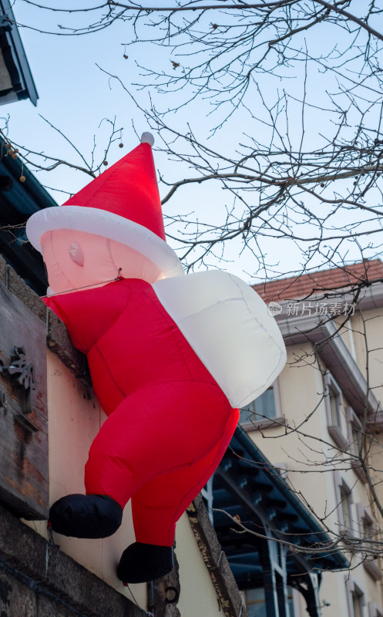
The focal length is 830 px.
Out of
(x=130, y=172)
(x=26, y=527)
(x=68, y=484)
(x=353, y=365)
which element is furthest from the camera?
(x=353, y=365)

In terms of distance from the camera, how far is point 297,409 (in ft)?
53.5

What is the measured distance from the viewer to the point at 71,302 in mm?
4480

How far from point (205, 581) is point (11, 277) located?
10.4 feet

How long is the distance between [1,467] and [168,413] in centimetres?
98

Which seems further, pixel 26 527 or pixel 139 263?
pixel 139 263

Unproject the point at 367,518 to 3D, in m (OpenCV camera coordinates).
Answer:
(3.88, 4.64, 18.23)

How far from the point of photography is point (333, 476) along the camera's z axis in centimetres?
1592

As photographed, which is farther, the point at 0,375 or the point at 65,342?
the point at 65,342

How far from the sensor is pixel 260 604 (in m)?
13.8

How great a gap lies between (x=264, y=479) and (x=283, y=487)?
451 mm

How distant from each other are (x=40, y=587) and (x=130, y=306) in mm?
1478

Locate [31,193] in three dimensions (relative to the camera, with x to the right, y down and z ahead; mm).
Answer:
(-1258, -904, 6477)

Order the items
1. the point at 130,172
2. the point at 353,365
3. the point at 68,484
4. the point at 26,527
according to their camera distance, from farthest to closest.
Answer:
the point at 353,365
the point at 130,172
the point at 68,484
the point at 26,527

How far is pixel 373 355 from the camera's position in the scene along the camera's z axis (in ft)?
72.7

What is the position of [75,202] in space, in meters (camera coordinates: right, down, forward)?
(-0.68, -0.62, 4.84)

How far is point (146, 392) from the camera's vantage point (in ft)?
13.6

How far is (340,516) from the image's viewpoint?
16.1 m

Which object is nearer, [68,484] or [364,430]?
[68,484]

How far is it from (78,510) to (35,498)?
224 mm

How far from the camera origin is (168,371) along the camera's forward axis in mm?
4254

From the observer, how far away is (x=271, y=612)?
1008 centimetres

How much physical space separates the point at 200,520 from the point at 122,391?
222 centimetres
